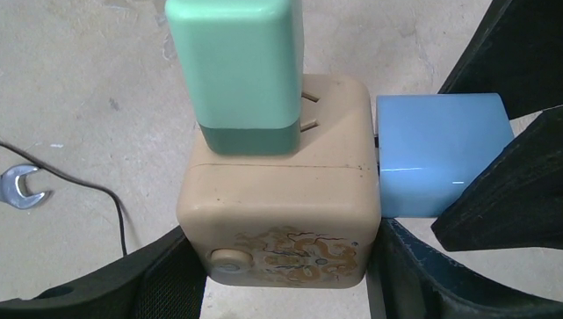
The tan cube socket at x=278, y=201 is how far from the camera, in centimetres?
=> 9.8
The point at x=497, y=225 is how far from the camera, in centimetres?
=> 10.2
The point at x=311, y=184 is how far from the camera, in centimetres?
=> 10.0
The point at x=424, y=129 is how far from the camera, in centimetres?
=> 11.5
